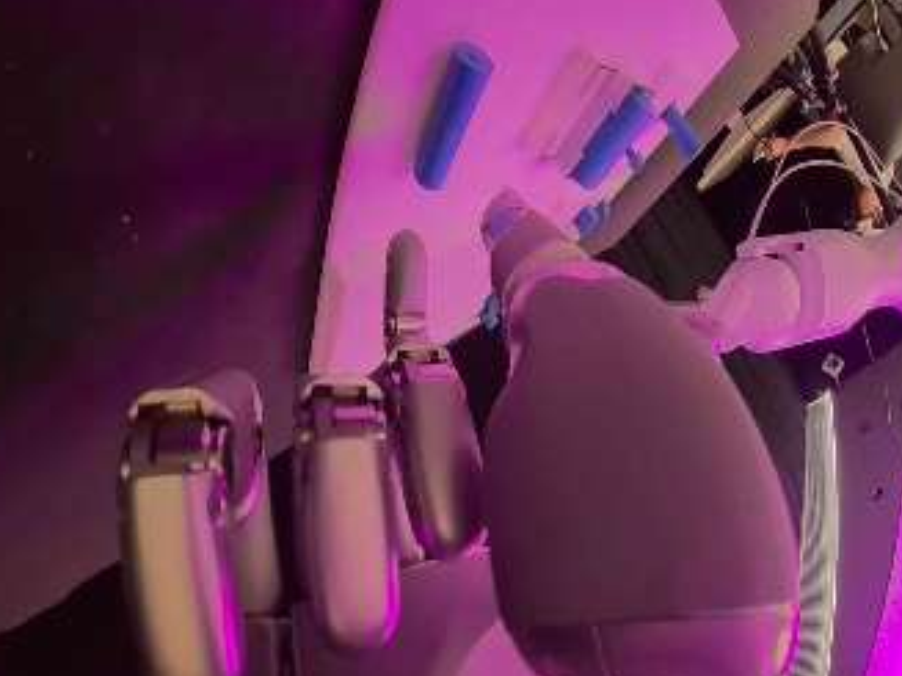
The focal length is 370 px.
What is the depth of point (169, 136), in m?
0.07
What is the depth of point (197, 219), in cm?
10.1
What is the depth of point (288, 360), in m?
0.22
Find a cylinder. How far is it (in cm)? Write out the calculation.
Pixel: (453, 117)
Edge pixels: (421, 182), (477, 50)
Size in pixels = sqrt((477 - 421)^2 + (182 - 50)^2) = 143 px
True size: about 4.8 cm
Distance = focal length * true size / size in pixels = 370 * 4.8 / 143 = 12.4 cm
